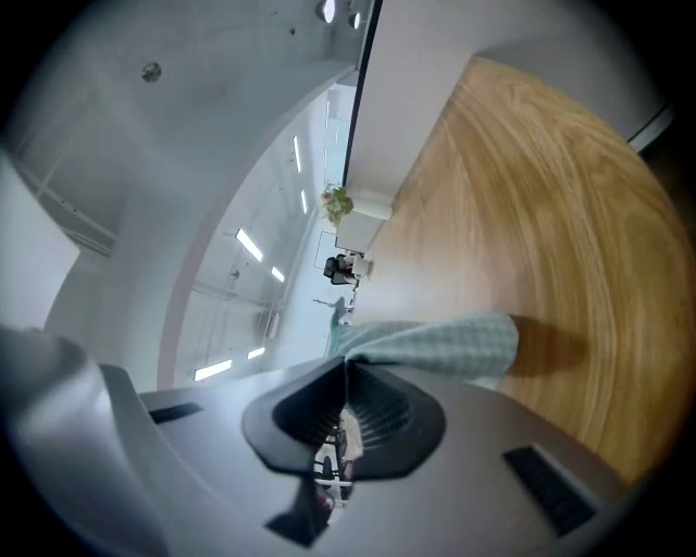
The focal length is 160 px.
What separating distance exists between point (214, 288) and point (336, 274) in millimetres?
2807

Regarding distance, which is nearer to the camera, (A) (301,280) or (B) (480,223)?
(B) (480,223)

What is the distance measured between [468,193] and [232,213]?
3841 millimetres

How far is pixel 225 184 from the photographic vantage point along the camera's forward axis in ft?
3.965

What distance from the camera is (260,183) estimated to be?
328.1cm

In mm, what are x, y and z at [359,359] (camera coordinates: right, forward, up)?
(7, 98, -54)

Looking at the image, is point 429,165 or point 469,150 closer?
point 469,150

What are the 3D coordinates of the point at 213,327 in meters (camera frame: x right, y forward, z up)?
(-3.123, 3.097, -1.223)

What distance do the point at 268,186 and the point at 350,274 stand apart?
3.311 meters

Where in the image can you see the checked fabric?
[446, 344]

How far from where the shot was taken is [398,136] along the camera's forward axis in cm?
42.4

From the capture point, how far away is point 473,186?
0.674 feet

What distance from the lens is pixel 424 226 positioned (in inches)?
14.31

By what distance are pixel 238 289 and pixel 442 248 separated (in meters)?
4.790

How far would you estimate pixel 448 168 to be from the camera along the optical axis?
0.283 metres

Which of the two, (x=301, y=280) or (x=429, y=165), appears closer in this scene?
(x=429, y=165)

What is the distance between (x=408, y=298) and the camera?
0.370 m

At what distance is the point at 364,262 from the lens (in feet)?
3.077
